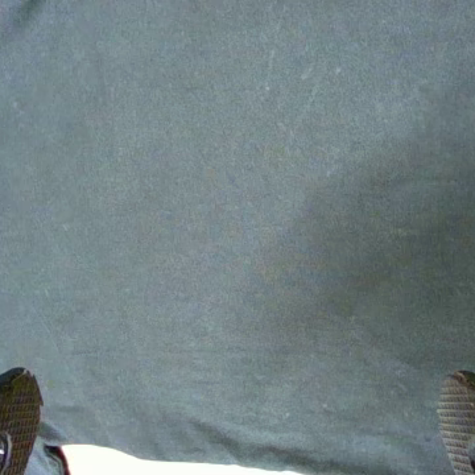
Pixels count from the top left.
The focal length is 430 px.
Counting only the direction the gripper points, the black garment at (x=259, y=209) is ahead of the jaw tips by 0.13 metres.
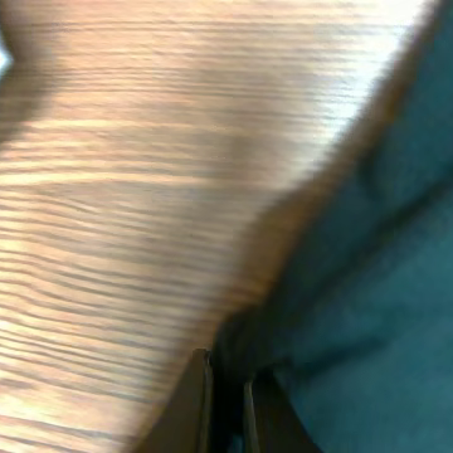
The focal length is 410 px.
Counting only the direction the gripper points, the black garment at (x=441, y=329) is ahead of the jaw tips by 0.03 metres.
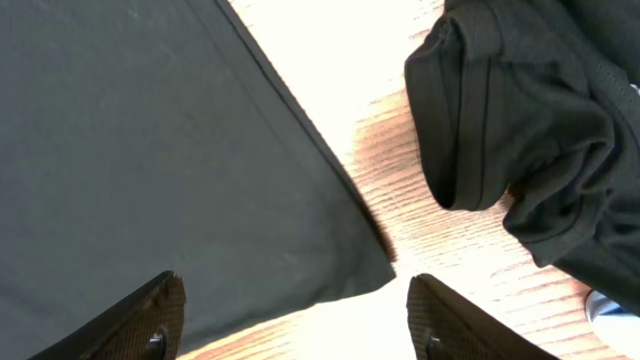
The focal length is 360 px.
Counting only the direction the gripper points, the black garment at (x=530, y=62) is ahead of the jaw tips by 0.10 metres.
